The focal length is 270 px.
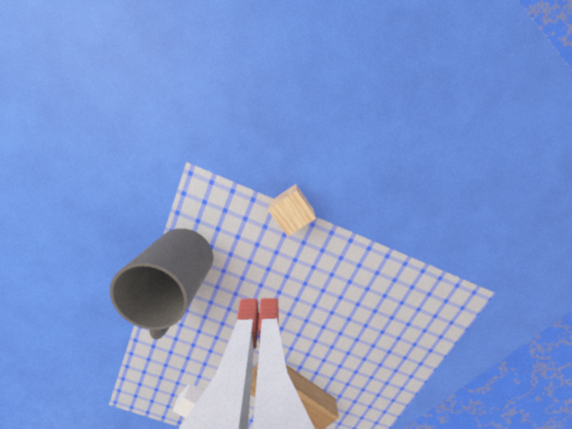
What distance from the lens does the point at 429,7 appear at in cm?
25.1

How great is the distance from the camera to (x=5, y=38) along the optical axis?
26.3 cm

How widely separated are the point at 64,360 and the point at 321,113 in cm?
48.2

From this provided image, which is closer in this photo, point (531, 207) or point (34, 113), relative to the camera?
point (34, 113)

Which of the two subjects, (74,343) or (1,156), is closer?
(1,156)

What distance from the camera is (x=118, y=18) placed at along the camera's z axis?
0.257m

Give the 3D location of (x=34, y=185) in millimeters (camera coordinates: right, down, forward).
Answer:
(-287, -33, 307)

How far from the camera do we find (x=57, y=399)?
40.5 centimetres

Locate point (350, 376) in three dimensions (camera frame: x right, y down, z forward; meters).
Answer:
(0.092, 0.231, 0.382)

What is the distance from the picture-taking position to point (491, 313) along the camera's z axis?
13.75 inches

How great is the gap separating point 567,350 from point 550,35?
1442 millimetres

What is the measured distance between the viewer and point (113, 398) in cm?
40.1

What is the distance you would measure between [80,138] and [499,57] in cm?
43.7

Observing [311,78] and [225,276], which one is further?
[225,276]

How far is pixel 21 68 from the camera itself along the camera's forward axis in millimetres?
271

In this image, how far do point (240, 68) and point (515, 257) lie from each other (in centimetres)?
38.3

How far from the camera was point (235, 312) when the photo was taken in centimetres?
35.2
